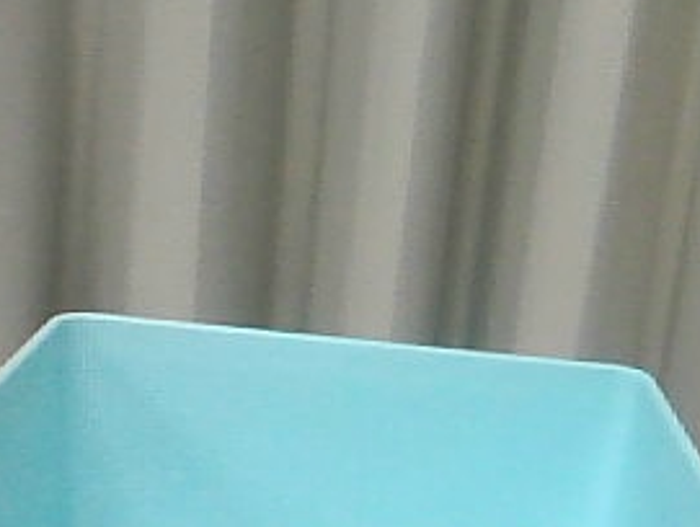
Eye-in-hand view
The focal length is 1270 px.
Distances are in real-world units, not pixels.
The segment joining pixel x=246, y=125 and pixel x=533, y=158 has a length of 153mm.
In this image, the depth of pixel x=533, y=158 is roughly 683mm.
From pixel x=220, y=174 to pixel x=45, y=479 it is 231mm.
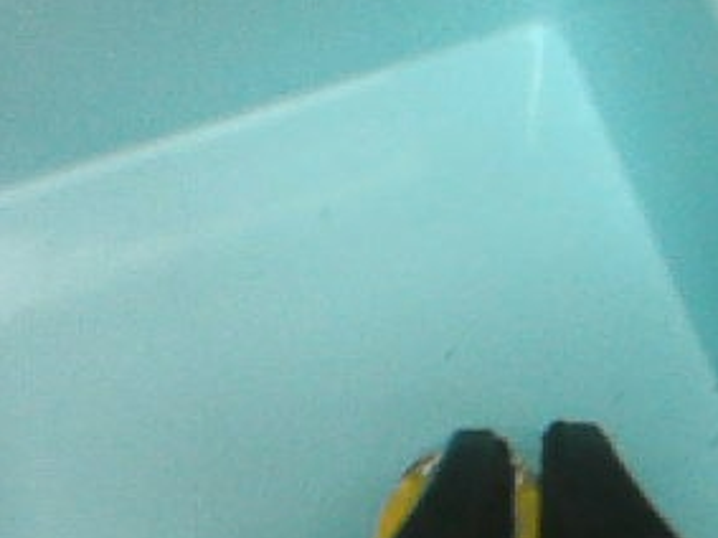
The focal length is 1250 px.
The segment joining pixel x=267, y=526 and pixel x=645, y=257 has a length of 131mm.
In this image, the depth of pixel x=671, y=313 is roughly 355mm.
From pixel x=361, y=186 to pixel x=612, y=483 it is 286mm.
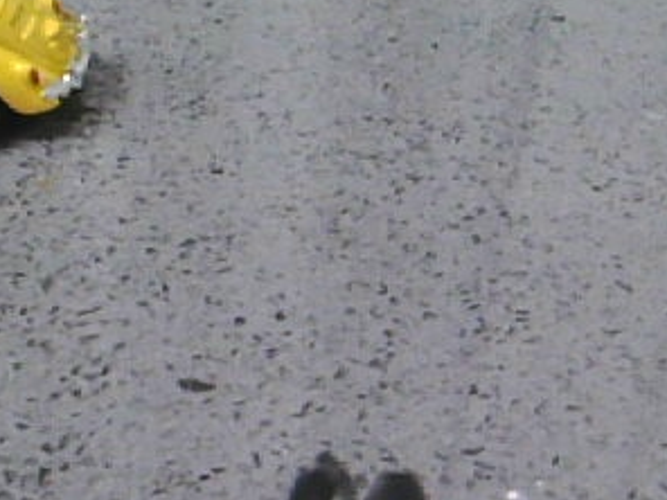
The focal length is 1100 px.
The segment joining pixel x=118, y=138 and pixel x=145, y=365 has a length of 74mm.
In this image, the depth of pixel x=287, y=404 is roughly 185mm.
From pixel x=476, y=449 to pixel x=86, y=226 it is 91mm.
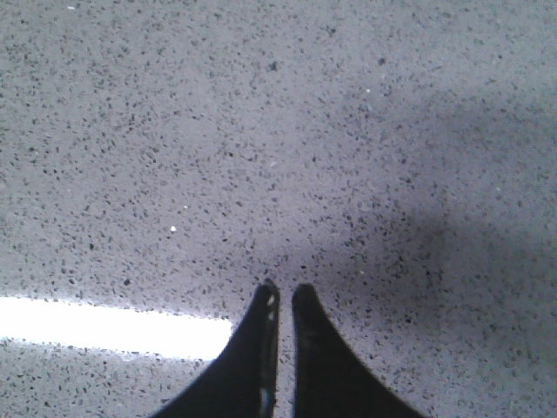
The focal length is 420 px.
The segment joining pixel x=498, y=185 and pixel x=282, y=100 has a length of 123mm.
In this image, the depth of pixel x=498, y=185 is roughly 227mm.
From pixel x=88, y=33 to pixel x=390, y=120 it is 174mm.
